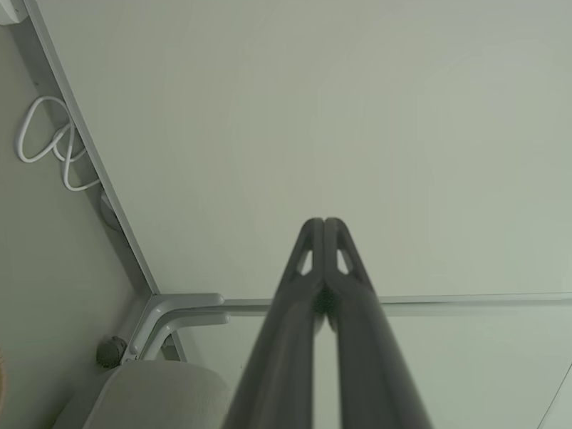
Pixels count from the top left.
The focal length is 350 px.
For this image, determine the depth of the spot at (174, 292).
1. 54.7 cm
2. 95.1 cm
2. 95.1 cm

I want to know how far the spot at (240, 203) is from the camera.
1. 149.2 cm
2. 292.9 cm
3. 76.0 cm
3. 76.0 cm

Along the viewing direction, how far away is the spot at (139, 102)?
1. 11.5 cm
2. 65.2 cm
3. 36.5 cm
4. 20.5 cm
2. 65.2 cm

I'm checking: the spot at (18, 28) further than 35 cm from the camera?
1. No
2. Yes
2. Yes

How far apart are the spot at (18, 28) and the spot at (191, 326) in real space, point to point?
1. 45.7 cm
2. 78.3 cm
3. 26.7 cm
2. 78.3 cm

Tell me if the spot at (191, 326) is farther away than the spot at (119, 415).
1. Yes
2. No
1. Yes

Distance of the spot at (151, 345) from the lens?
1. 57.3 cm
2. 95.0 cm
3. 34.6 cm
2. 95.0 cm

